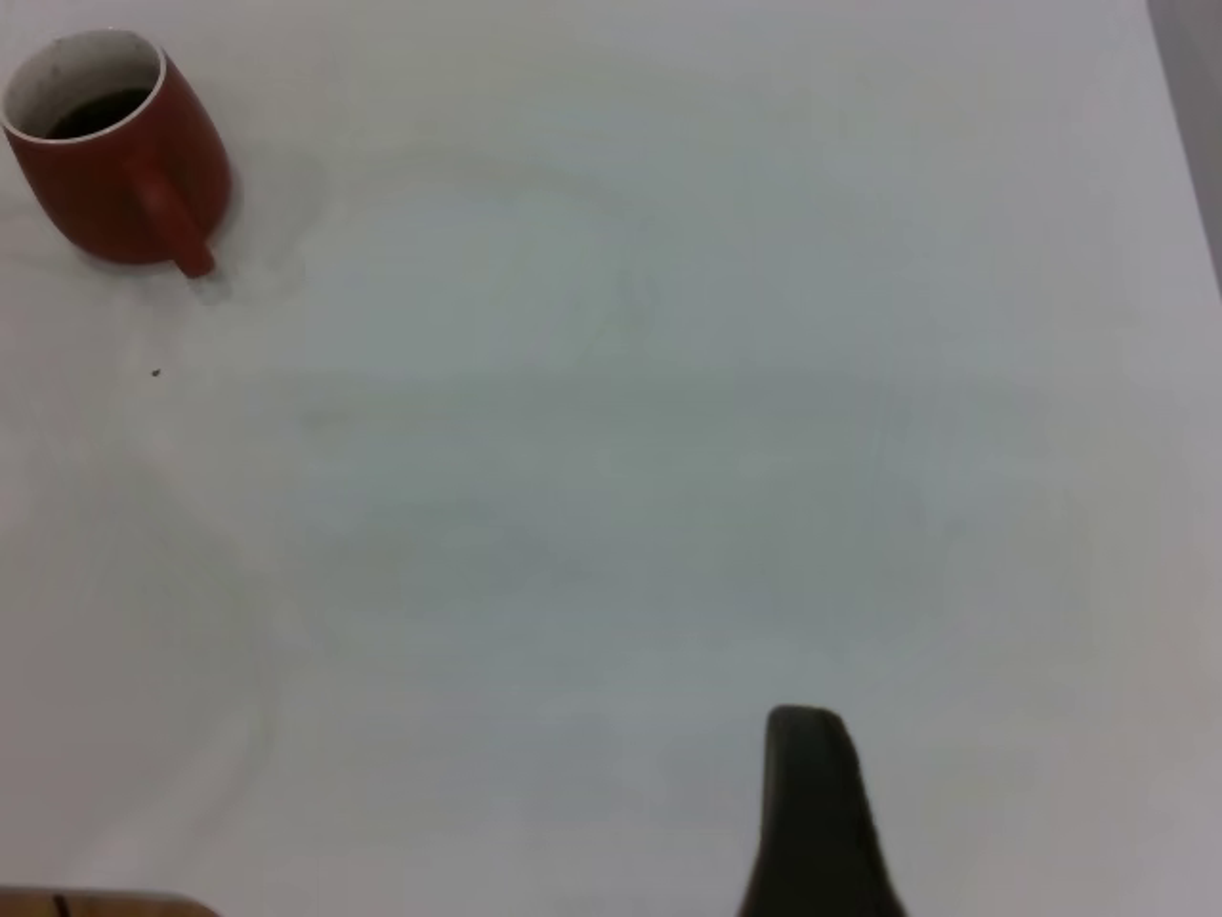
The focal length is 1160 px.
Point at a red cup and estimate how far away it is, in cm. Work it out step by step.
Position in the image: (115, 165)
Endpoints: (56, 41), (190, 275)
Apparent span = sqrt((190 - 56)^2 + (275 - 41)^2) = 270 px
True span: about 12.7 cm
Distance from the camera = focal length * true span / apparent span = 1160 * 12.7 / 270 = 54.6 cm
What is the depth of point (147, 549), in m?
0.530
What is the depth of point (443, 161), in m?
0.638
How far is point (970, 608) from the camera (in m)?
0.502
